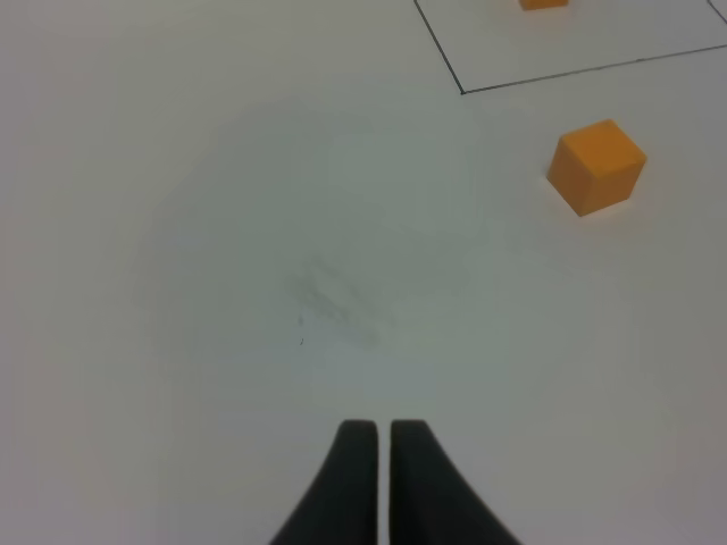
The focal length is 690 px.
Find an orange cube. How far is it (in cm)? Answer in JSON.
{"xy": [596, 167], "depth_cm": 39.5}
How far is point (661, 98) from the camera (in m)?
0.480
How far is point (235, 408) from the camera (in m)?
0.348
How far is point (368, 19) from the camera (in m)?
0.532
